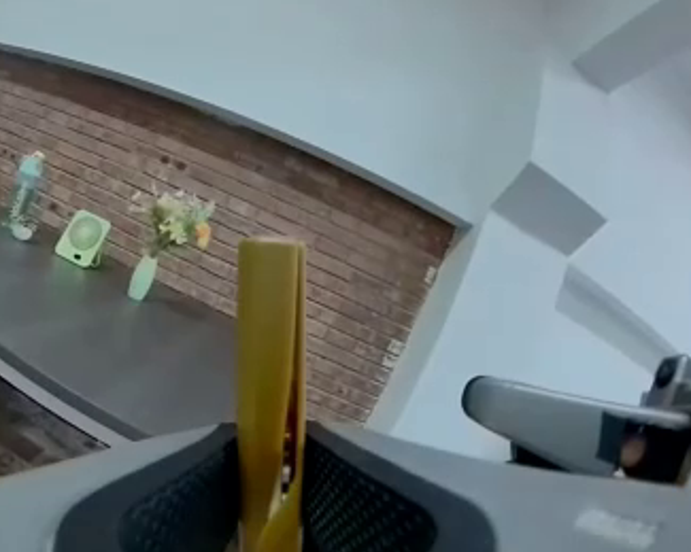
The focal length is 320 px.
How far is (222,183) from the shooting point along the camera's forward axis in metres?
1.115

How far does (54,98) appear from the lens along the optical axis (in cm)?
93.9

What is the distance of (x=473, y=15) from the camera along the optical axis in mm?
1162

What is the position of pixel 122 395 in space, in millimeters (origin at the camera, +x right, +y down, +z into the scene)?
(-309, 177, 369)

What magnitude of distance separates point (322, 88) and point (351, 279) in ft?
2.330

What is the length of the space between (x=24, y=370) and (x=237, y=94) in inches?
41.16

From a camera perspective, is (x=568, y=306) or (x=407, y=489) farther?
(x=568, y=306)

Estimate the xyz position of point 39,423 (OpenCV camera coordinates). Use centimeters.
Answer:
(-120.4, 63.0, 86.8)

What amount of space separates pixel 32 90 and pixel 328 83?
137.7 cm

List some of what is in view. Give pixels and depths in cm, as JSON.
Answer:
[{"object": "calculator", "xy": [268, 408], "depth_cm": 9.2}]

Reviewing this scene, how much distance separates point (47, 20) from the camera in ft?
2.570

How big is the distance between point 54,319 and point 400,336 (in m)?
1.126

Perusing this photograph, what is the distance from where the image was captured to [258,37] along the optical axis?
0.991 meters

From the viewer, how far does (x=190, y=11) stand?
0.931 metres

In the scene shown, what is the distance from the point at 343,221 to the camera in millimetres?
1210

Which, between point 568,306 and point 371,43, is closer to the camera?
point 371,43

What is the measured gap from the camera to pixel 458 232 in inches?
50.12

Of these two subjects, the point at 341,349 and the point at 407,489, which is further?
the point at 341,349
